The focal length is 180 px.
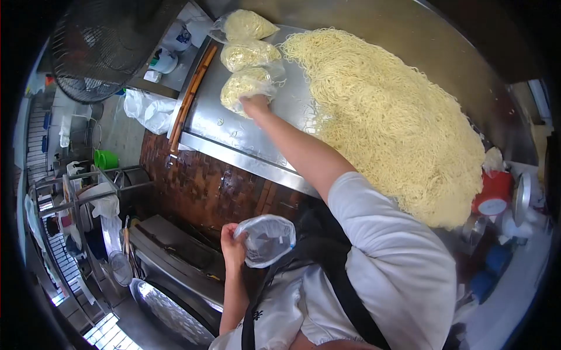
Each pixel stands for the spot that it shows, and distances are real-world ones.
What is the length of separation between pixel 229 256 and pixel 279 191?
1.054 m

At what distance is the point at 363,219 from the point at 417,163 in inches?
17.80

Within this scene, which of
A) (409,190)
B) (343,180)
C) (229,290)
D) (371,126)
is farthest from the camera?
(409,190)

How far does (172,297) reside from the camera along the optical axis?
0.878 m

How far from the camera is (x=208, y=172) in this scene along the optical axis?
61.28 inches

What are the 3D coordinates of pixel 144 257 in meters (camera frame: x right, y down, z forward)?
(-0.980, 0.564, 0.877)

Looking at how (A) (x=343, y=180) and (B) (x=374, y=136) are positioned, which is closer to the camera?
(A) (x=343, y=180)

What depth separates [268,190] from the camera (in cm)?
151.2

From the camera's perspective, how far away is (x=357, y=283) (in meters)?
0.179

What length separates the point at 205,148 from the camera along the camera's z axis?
0.642 meters

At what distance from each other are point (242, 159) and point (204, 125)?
224 mm

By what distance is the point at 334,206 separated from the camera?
30.8 centimetres

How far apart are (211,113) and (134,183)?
202.6cm

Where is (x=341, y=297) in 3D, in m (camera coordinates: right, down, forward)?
(0.073, 0.155, 0.185)

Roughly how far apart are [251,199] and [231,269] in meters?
1.137

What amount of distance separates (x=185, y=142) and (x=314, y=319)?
713mm

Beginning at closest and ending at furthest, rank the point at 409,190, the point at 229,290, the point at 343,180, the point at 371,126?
the point at 343,180 → the point at 229,290 → the point at 371,126 → the point at 409,190

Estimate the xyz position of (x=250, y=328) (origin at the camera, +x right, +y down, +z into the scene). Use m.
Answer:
(-0.055, 0.243, 0.210)

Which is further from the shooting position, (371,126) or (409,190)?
(409,190)

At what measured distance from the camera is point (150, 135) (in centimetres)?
155.1

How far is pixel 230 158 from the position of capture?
634 millimetres

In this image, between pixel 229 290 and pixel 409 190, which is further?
pixel 409 190

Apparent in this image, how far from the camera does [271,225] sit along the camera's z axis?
491 mm
